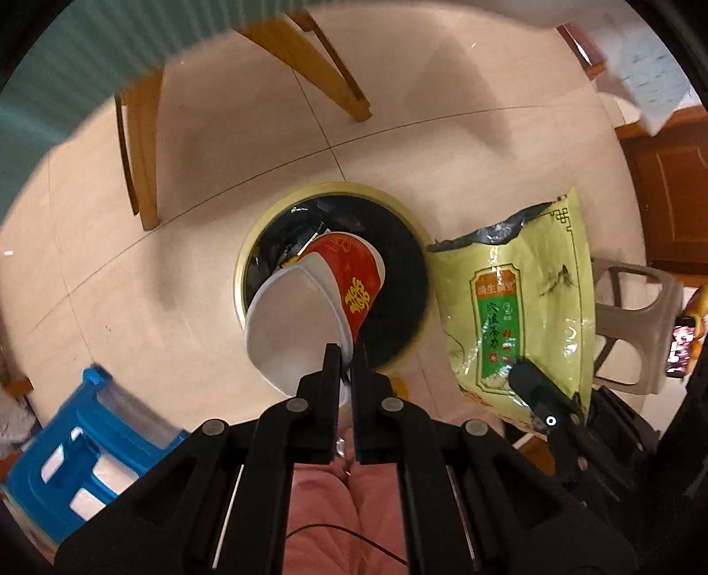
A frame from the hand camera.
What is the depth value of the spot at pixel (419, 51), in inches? Estimated at 24.3 in.
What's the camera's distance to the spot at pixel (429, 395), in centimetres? Looks like 66.8 cm.
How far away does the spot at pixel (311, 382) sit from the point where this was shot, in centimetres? It's 9.2 cm away.
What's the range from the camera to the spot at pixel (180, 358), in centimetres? The depth is 54.8 cm.
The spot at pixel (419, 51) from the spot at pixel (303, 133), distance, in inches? Close to 19.9 in.
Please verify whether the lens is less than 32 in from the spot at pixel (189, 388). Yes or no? Yes
